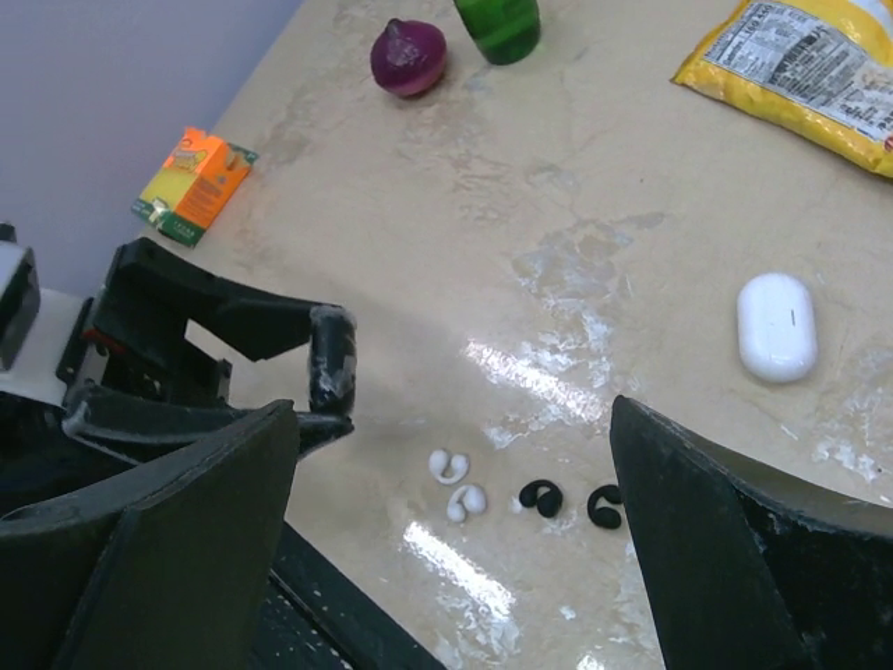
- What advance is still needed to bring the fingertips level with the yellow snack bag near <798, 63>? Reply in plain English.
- Still 29.0 cm.
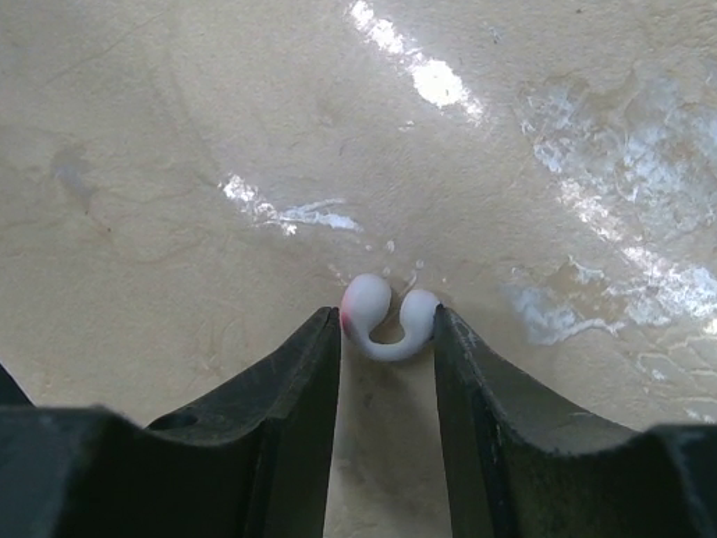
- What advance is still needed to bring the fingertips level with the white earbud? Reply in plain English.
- Still 1.0 cm.
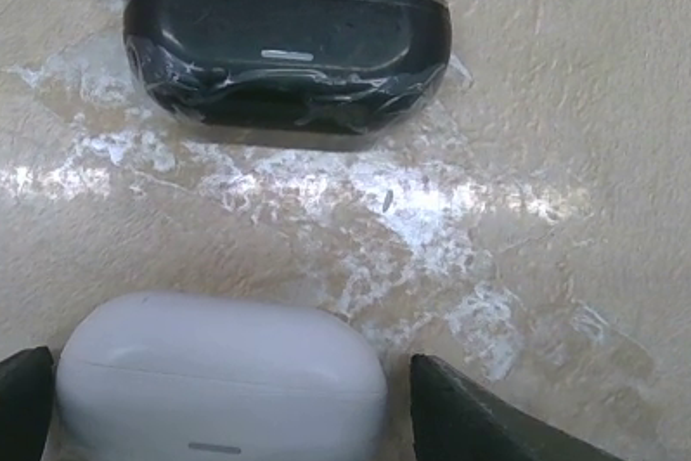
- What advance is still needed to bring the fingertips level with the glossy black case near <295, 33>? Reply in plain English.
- Still 3.7 cm.
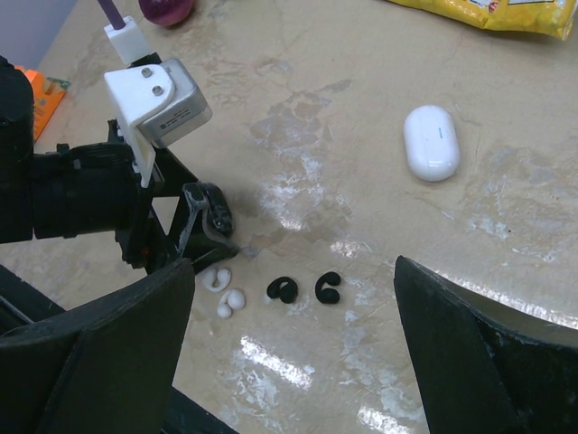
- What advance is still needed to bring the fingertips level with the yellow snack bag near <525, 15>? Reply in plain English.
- Still 21.6 cm.
